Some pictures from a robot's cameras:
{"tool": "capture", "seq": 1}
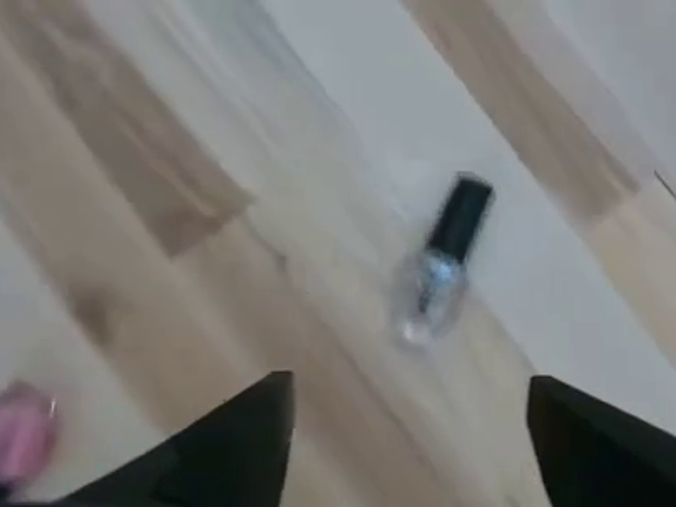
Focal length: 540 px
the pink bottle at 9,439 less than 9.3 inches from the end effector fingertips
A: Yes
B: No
A
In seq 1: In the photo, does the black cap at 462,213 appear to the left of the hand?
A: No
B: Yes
A
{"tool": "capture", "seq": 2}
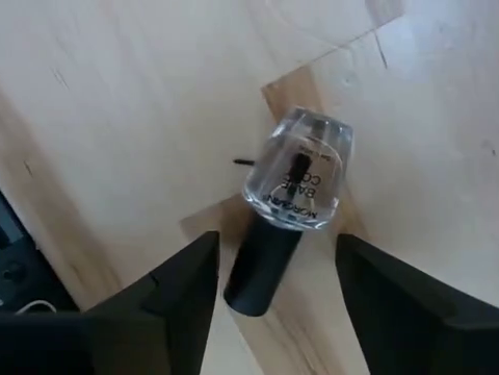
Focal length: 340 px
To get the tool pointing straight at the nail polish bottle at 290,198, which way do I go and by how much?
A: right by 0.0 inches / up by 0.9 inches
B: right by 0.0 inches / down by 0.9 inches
A
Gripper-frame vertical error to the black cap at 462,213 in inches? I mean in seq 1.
Up by 0.6 inches
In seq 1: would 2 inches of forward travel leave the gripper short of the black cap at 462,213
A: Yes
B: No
A
